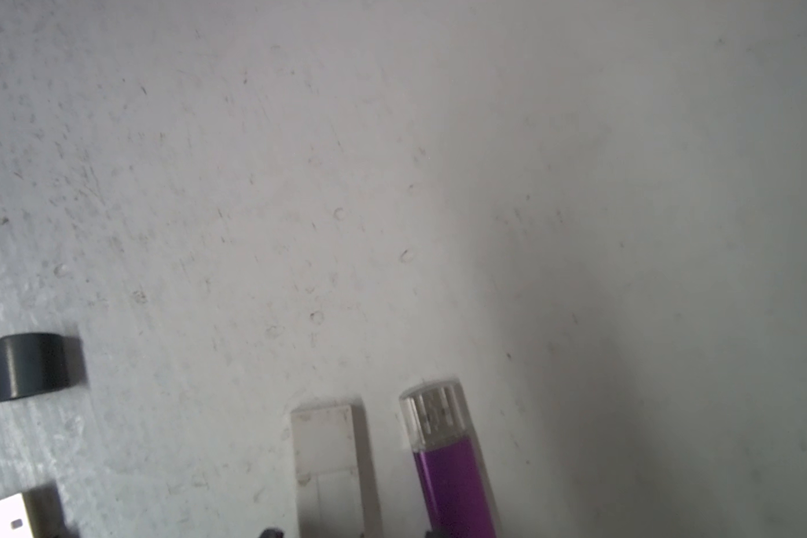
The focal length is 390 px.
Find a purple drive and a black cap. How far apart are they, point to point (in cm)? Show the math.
Purple drive: pixel (435, 414), depth ≈ 11.4 cm
Black cap: pixel (26, 358), depth ≈ 9.9 cm
Difference in the image plane ≈ 10.8 cm
Depth difference = 11.4 - 9.9 = 1.5 cm
Distance = sqrt(difference in the image plane^2 + depth difference^2) = sqrt(10.8^2 + 1.5^2) = 10.9 cm
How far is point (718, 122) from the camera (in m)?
0.154
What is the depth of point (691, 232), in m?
0.145
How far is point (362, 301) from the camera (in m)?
0.121
